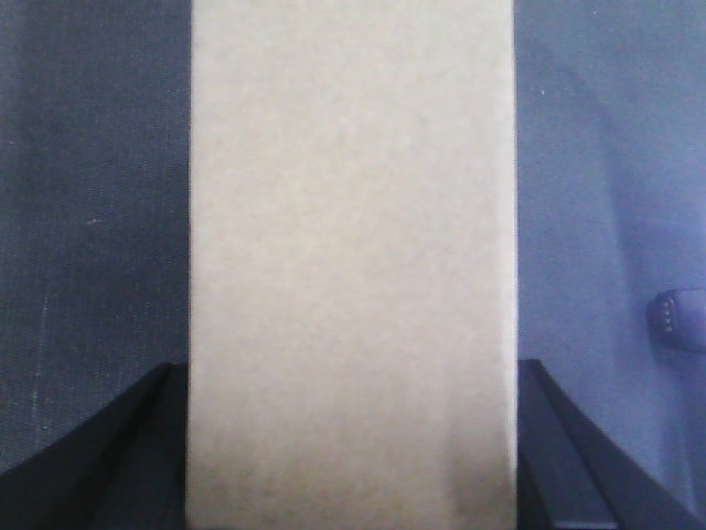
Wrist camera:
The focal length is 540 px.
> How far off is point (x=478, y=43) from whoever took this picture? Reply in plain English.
Looking through the camera, point (x=478, y=43) is about 0.080 m away.
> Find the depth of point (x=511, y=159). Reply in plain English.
Looking through the camera, point (x=511, y=159) is about 0.079 m away.
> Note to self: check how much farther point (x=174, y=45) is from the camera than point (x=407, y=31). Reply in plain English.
With point (x=407, y=31) set to zero depth, point (x=174, y=45) sits at 0.251 m.
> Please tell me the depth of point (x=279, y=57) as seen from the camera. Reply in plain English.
The camera depth at point (x=279, y=57) is 0.081 m.
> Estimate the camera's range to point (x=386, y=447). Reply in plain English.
Along the camera's viewing axis, point (x=386, y=447) is 0.075 m out.
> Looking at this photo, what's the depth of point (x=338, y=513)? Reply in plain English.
In camera coordinates, point (x=338, y=513) has a depth of 0.074 m.
